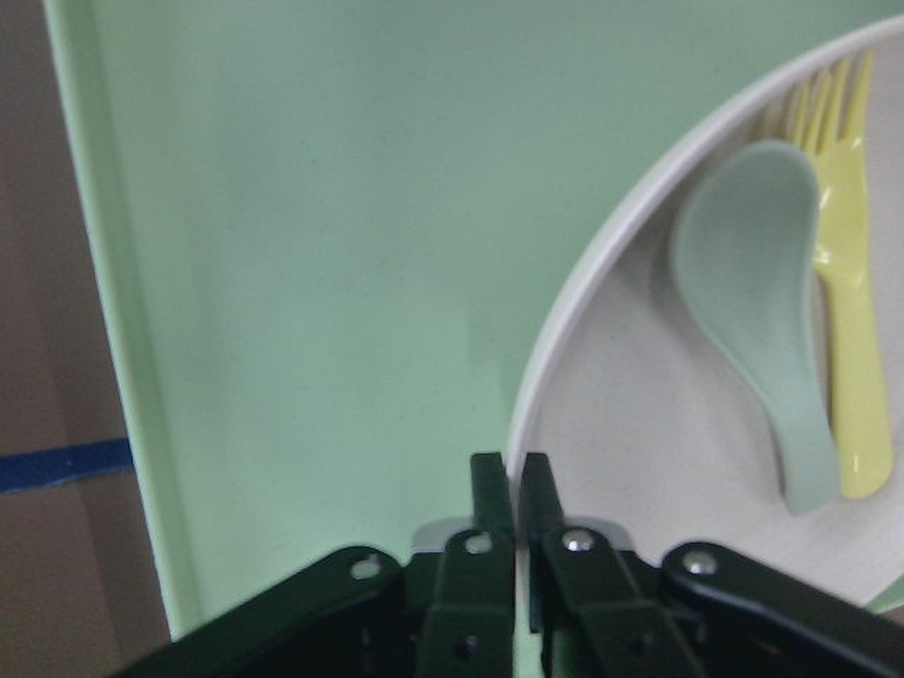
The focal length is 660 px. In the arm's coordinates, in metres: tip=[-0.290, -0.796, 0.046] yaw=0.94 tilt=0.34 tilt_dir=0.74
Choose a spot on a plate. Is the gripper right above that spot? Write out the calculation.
Plate: at (664, 408)
Spot straight below the gripper: (461, 434)
Error right in the image ~ 0.050 m
Error up in the image ~ 0.011 m
Image right, in the arm's axes = (cos(yaw), sin(yaw)) = (cos(0.94), sin(0.94)) = (0.590, 0.808)
Image up, in the arm's axes = (-sin(yaw), cos(yaw)) = (-0.808, 0.590)
Move = error right * image right + error up * image up = 0.050 * (0.590, 0.808) + 0.011 * (-0.808, 0.590) = (0.021, 0.047) m
New position = tip + move = (-0.290, -0.796) + (0.021, 0.047) = (-0.269, -0.749) m
Distance to move = sqrt(0.021**2 + 0.047**2) = 0.051 m
Lined up (within 0.02 m)? 0.051 >= 0.02, so no
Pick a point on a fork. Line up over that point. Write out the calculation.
Fork: at (855, 325)
Spot straight below the gripper: (461, 434)
Error right in the image ~ 0.102 m
Error up in the image ~ 0.032 m
Image right, in the arm's axes = (cos(yaw), sin(yaw)) = (cos(0.94), sin(0.94)) = (0.590, 0.808)
Image up, in the arm's axes = (-sin(yaw), cos(yaw)) = (-0.808, 0.590)
Move = error right * image right + error up * image up = 0.102 * (0.590, 0.808) + 0.032 * (-0.808, 0.590) = (0.034, 0.101) m
New position = tip + move = (-0.290, -0.796) + (0.034, 0.101) = (-0.256, -0.695) m
Distance to move = sqrt(0.034**2 + 0.101**2) = 0.107 m
Lined up already (within 0.02 m)? 0.107 >= 0.02, so no
